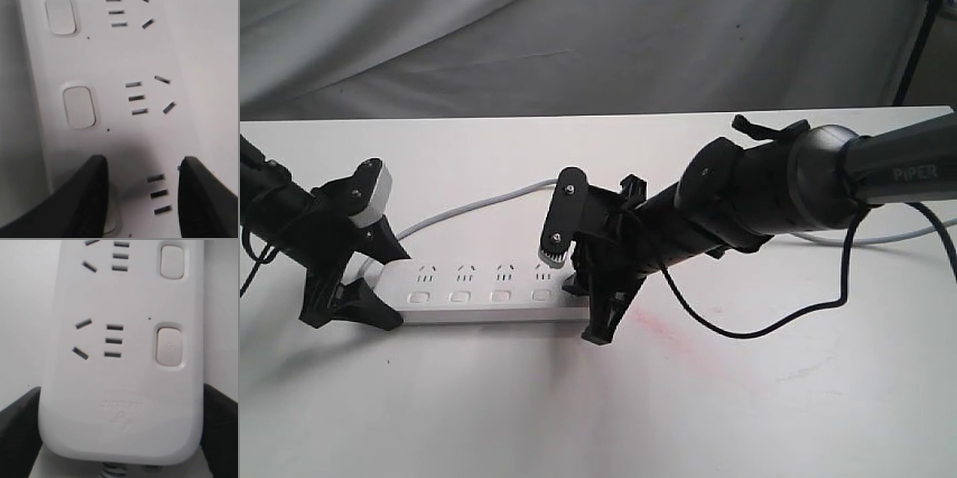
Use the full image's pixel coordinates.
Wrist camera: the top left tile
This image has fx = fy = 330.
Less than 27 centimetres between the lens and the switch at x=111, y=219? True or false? true
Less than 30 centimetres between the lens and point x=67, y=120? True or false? true
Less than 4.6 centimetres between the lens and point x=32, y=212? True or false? false
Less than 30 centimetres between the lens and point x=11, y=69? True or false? true
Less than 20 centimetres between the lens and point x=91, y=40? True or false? true
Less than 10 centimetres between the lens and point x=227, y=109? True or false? false
